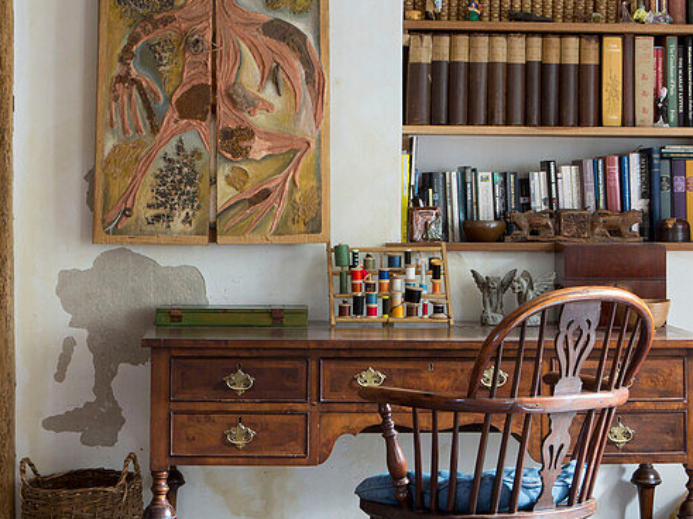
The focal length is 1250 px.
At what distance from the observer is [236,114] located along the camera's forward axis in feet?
13.3

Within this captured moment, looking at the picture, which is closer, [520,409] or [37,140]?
[520,409]

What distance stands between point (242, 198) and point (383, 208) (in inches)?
18.6

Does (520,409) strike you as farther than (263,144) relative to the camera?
No

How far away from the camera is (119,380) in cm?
409

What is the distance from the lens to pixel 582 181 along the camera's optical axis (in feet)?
14.4

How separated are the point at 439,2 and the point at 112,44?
1.11m

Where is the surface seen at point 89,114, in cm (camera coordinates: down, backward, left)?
(-47, -407, 84)

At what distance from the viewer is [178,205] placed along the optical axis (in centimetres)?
403

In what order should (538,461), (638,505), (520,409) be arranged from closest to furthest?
(520,409), (538,461), (638,505)

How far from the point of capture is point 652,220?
4370 millimetres

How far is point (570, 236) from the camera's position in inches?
167

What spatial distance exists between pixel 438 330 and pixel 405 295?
0.66 ft

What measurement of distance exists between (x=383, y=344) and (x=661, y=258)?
1048mm

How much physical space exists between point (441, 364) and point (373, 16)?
1.24 metres

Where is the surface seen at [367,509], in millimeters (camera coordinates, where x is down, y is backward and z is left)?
(637, -3163, -53)

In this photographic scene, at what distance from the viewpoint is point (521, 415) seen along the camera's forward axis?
3.01 m

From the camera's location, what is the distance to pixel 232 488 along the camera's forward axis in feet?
13.5

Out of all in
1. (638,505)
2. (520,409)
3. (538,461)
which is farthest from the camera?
(638,505)

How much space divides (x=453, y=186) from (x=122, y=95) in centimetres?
118

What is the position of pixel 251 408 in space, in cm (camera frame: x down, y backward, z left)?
(43, -357, 27)

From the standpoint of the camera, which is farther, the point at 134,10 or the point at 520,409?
the point at 134,10

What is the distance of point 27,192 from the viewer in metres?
4.06
